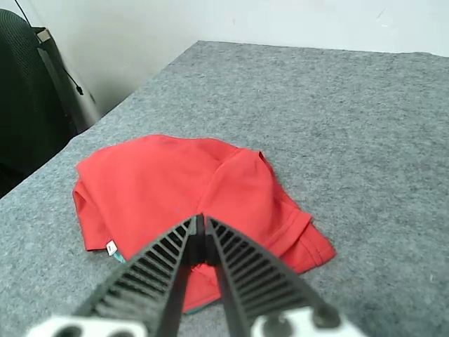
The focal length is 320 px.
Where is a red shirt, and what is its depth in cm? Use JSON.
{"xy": [176, 183], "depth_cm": 28.1}
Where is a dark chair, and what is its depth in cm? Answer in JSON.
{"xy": [29, 105], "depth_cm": 53.3}
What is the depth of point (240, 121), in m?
0.403
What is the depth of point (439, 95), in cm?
35.8
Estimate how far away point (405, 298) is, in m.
0.221
